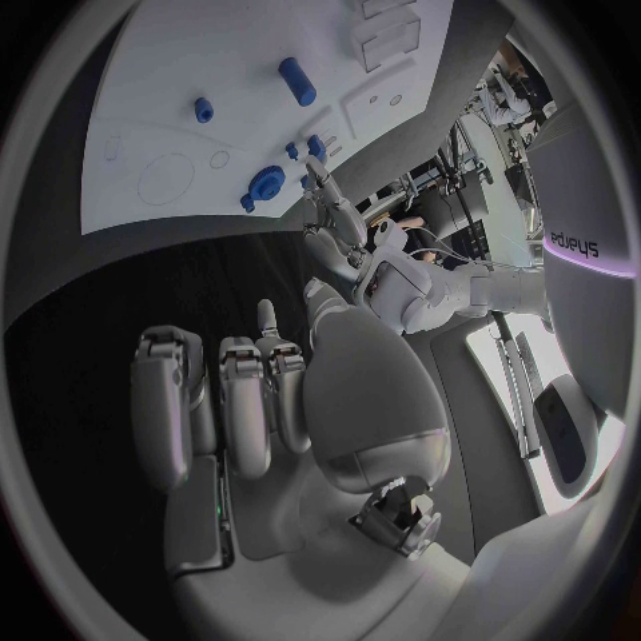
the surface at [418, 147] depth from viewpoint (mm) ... 405
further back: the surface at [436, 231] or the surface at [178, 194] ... surface at [436, 231]
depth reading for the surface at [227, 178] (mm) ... 190
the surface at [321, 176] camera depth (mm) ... 203
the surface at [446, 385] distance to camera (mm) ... 1486
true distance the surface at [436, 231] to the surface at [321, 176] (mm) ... 1554
